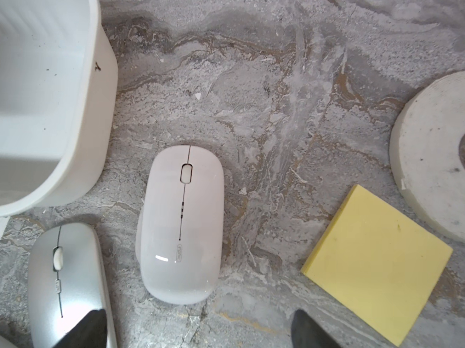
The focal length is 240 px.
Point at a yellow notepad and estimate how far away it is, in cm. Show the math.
Position in the image: (376, 261)
Edge pixels: (348, 308), (408, 218)
Span in pixels = sqrt((408 - 348)^2 + (308 - 218)^2) = 108 px
Actual span ≈ 7.6 cm
Depth = focal length * actual span / span in pixels = 240 * 7.6 / 108 = 16.9 cm
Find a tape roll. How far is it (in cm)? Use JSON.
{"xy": [444, 206], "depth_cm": 17.1}
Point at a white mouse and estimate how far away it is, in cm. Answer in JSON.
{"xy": [178, 245], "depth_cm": 16.1}
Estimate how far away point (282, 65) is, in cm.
20.6
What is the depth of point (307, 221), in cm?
18.7
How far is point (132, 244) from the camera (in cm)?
19.4
